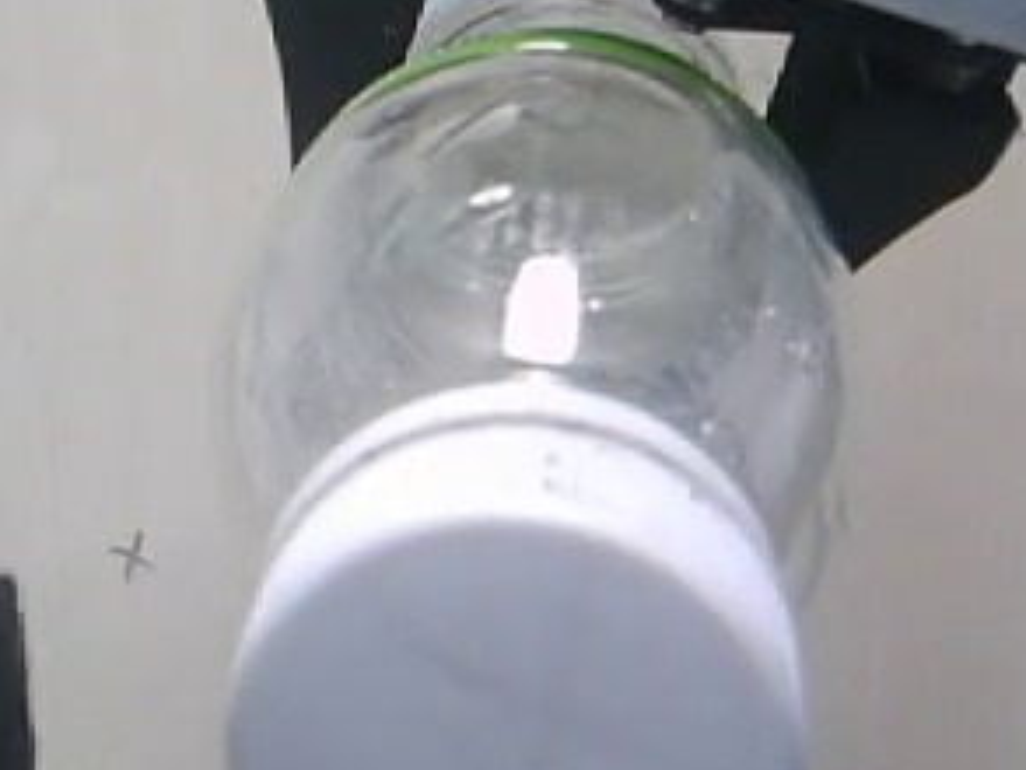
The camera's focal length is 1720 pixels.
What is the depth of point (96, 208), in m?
0.363
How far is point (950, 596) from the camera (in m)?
0.359
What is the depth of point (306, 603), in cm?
12.1
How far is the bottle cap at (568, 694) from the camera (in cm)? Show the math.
Actual size: about 4.0 cm
Edges: (232, 694), (800, 694)
Size in pixels = 800 - 232 = 568 px
Depth = focal length * actual size / size in pixels = 1720 * 4.0 / 568 = 12.1 cm
